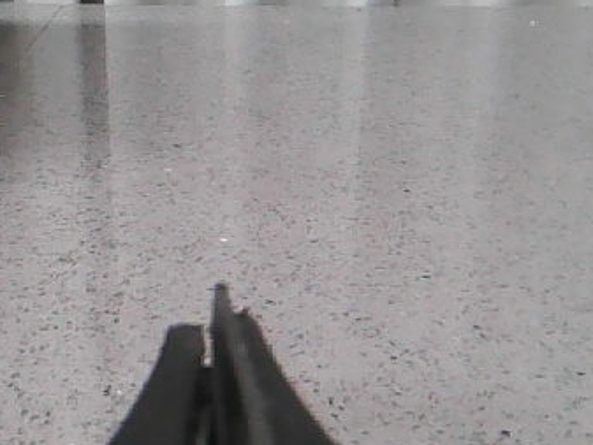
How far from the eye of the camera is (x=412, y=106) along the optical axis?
0.535 m

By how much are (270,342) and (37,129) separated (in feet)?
0.773

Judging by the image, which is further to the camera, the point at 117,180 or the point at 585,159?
the point at 585,159

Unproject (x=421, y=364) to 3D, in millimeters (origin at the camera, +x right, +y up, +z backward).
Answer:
(41, -47, -299)

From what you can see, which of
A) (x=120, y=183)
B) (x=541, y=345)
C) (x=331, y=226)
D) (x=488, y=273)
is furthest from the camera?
(x=120, y=183)

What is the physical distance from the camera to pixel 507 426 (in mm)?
275

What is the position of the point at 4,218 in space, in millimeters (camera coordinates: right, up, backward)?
(-129, 1, -374)

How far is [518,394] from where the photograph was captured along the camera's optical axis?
0.290 m

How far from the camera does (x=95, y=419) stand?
26.3 centimetres

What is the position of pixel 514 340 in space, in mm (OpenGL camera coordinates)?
(74, -40, -316)

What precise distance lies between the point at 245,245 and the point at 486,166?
15.4 cm

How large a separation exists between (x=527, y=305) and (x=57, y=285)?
17.6 centimetres

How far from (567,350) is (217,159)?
0.203 m

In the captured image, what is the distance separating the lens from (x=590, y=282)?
35.5cm

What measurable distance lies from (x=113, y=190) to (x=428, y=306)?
0.161 meters

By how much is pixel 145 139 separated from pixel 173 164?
40mm

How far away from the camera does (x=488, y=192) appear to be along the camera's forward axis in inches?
16.76

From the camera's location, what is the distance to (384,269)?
13.96 inches

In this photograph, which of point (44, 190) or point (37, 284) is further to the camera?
point (44, 190)

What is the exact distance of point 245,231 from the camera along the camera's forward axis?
377mm

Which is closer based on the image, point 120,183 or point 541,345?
point 541,345

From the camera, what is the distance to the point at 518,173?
45.0 cm

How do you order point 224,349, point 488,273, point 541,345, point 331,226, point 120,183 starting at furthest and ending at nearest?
point 120,183
point 331,226
point 488,273
point 541,345
point 224,349
